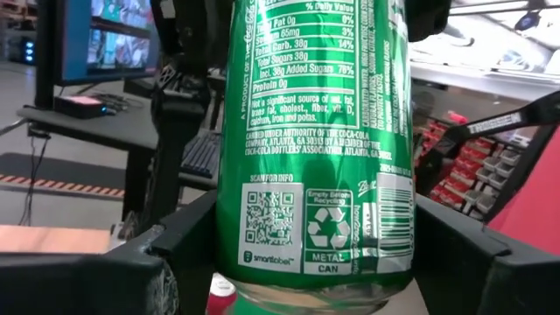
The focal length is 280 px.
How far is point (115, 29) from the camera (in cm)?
100.5
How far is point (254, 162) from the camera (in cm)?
8.1
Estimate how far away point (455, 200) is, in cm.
348.3
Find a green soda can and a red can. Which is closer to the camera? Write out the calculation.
Green soda can: pixel (316, 214), depth ~ 7.4 cm
Red can: pixel (222, 296), depth ~ 47.8 cm
Depths: 7.4 < 47.8
Answer: green soda can
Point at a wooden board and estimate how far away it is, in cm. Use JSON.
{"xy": [22, 239], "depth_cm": 61.3}
